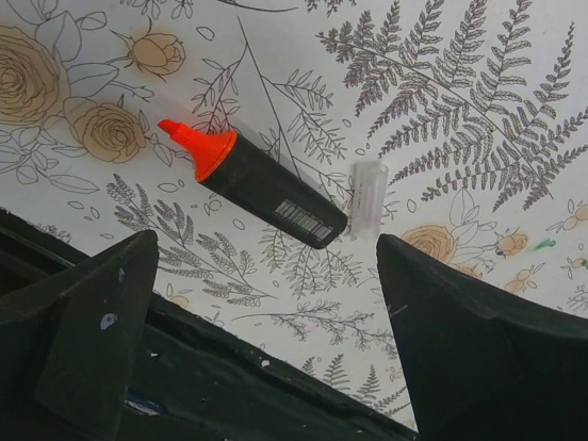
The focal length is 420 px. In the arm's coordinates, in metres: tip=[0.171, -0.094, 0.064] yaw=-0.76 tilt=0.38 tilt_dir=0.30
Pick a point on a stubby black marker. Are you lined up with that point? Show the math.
Stubby black marker: at (231, 166)
Spot straight below the gripper: (250, 190)
Offset right in the image ~ -0.008 m
Offset up in the image ~ 0.013 m
Image right, in the arm's axes = (cos(yaw), sin(yaw)) = (cos(-0.76), sin(-0.76)) = (0.725, -0.689)
Image up, in the arm's axes = (-sin(yaw), cos(yaw)) = (0.689, 0.725)
Move = offset right * image right + offset up * image up = -0.008 * (0.725, -0.689) + 0.013 * (0.689, 0.725) = (0.003, 0.015) m
Target = tip + move = (0.171, -0.094) + (0.003, 0.015) = (0.174, -0.079) m
Length of the move = sqrt(0.003**2 + 0.015**2) = 0.015 m
Lined up (within 0.02 m)? 0.015 < 0.02, so yes
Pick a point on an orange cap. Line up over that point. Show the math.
Orange cap: at (208, 149)
Spot straight below the gripper: (250, 190)
Offset right in the image ~ -0.016 m
Offset up in the image ~ 0.020 m
Image right, in the arm's axes = (cos(yaw), sin(yaw)) = (cos(-0.76), sin(-0.76)) = (0.725, -0.689)
Image up, in the arm's axes = (-sin(yaw), cos(yaw)) = (0.689, 0.725)
Move = offset right * image right + offset up * image up = -0.016 * (0.725, -0.689) + 0.020 * (0.689, 0.725) = (0.002, 0.026) m
Target = tip + move = (0.171, -0.094) + (0.002, 0.026) = (0.173, -0.068) m
Length of the move = sqrt(0.002**2 + 0.026**2) = 0.026 m
Lined up before moving (within 0.02 m)? 0.026 >= 0.02, so no
